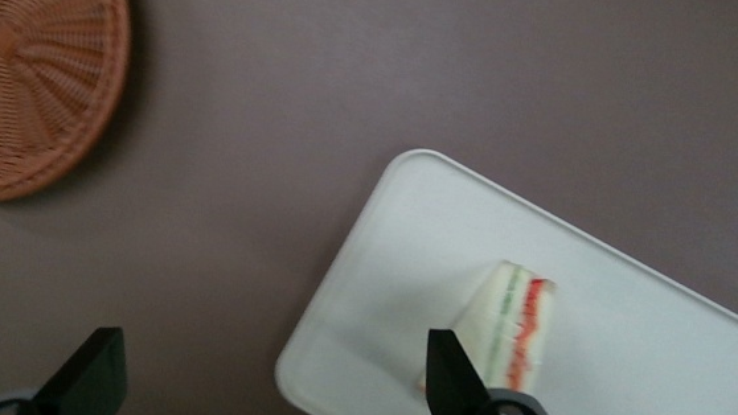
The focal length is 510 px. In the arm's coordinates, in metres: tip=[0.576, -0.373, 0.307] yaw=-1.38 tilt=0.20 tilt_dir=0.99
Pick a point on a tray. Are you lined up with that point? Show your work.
Tray: at (642, 349)
Going straight down, the gripper lands at: (350, 218)
Error right in the picture ~ 0.248 m
Error up in the picture ~ -0.110 m
Picture right, in the arm's axes = (cos(yaw), sin(yaw)) = (cos(-1.38), sin(-1.38)) = (0.190, -0.982)
Picture up, in the arm's axes = (-sin(yaw), cos(yaw)) = (0.982, 0.190)
Move = error right * picture right + error up * picture up = 0.248 * (0.190, -0.982) + (-0.110) * (0.982, 0.190) = (-0.061, -0.264) m
Target = tip + move = (0.576, -0.373) + (-0.061, -0.264) = (0.515, -0.637) m
Distance to move = sqrt((-0.061)**2 + (-0.264)**2) = 0.271 m
Lined up (within 0.02 m)? 0.271 >= 0.02, so no
